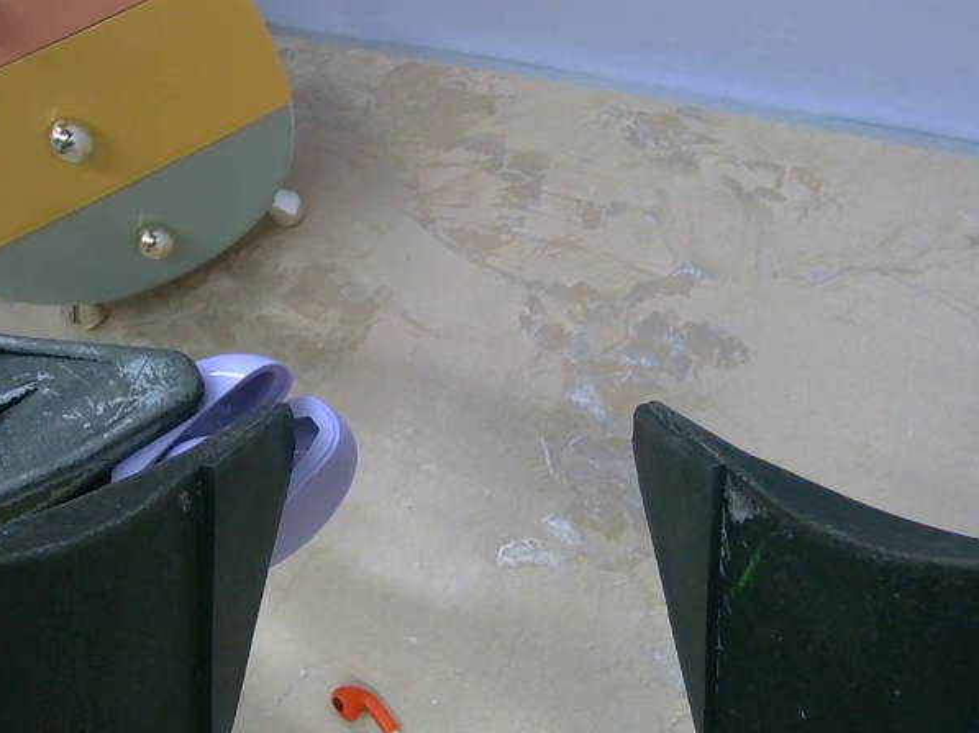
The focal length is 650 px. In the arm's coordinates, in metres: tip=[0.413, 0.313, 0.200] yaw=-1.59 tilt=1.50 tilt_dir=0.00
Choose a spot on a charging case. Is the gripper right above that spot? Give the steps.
Charging case: at (312, 459)
Spot straight below the gripper: (539, 604)
Offset right in the picture ≈ -0.035 m
Offset up in the picture ≈ -0.009 m, ignoring height (the point only appears above the landing spot because of the viewpoint)
Picture right, in the arm's axes = (cos(yaw), sin(yaw)) = (cos(-1.59), sin(-1.59)) = (-0.019, -1.000)
Picture up, in the arm's axes = (-sin(yaw), cos(yaw)) = (1.000, -0.019)
Move = offset right × picture right + offset up × picture up = -0.035 × (-0.019, -1.000) + (-0.009) × (1.000, -0.019) = (-0.008, 0.035) m
Goal = tip + move = (0.413, 0.313) + (-0.008, 0.035) = (0.405, 0.348) m
Length of the move = √((-0.008)² + 0.035²) = 0.036 m
Lined up (within 0.02 m)? 0.036 ≥ 0.02, so no
